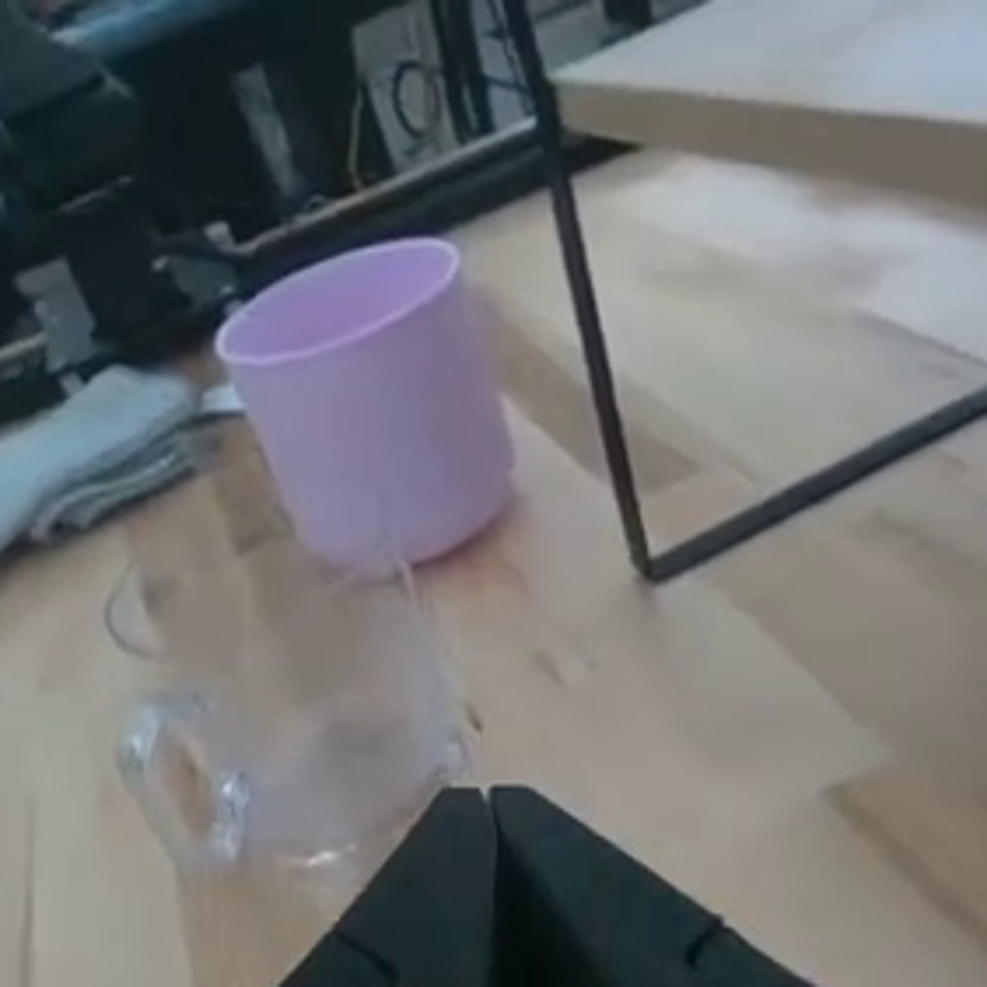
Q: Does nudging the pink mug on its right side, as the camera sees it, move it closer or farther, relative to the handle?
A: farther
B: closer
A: B: closer
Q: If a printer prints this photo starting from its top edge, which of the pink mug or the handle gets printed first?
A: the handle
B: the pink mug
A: B: the pink mug
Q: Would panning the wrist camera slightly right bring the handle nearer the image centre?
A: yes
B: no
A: B: no
